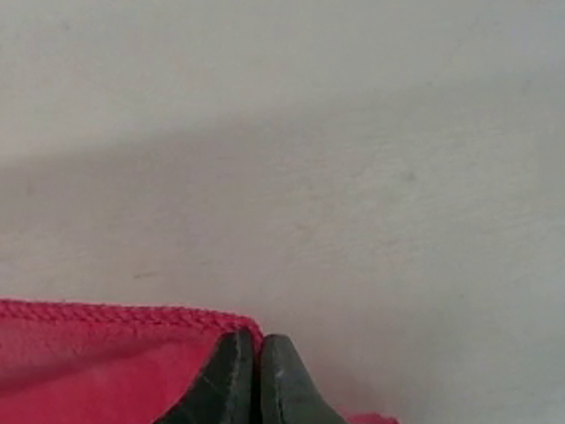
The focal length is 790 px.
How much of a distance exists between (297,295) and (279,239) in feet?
0.101

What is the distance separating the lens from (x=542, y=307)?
391 mm

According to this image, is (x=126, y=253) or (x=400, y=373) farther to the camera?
(x=126, y=253)

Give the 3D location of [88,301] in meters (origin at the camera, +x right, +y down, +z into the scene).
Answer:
(-0.106, 0.049, 0.425)

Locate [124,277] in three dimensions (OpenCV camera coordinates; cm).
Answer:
(-8.6, 3.6, 42.3)

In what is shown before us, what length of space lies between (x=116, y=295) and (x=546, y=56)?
0.256 meters

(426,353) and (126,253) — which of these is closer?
(426,353)

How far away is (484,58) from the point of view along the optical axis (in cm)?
40.7

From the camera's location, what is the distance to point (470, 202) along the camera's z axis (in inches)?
15.78

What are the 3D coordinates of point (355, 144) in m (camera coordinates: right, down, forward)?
(0.038, -0.035, 0.412)

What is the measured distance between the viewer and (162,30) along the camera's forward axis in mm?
434

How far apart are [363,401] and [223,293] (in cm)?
9.2

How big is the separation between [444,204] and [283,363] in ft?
0.954

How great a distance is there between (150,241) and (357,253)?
0.112 metres

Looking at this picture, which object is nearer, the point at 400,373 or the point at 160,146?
the point at 400,373

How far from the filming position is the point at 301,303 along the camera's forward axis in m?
0.408

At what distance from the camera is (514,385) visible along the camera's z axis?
38.9 centimetres

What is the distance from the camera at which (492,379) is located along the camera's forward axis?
39.1cm

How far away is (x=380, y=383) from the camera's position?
399 mm

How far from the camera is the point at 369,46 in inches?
16.38

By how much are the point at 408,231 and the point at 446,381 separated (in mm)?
78
